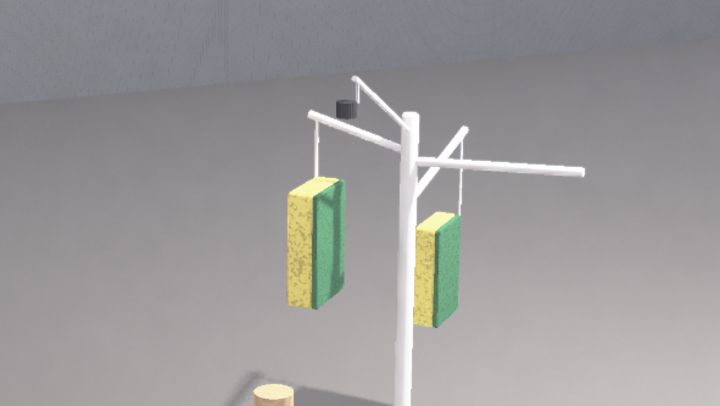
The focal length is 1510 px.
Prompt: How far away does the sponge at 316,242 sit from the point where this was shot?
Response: About 142 centimeters.

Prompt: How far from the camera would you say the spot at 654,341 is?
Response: About 194 centimeters.

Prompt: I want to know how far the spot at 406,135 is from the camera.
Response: About 142 centimeters.

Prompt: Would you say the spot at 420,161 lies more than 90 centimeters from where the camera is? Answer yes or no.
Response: Yes.

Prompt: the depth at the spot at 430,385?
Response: About 178 centimeters.

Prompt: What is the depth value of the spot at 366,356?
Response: About 187 centimeters.

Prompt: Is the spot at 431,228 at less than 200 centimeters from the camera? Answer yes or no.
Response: Yes.

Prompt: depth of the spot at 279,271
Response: About 221 centimeters.

